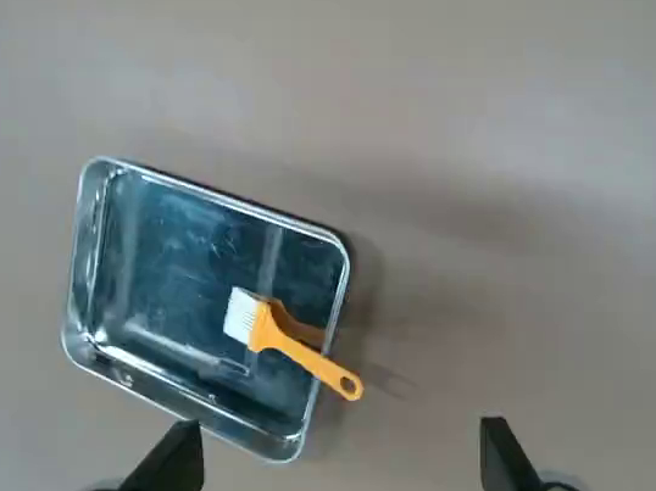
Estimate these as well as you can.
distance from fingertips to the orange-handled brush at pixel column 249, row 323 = 26.8 centimetres
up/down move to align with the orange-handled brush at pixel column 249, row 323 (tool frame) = 3.3 centimetres down
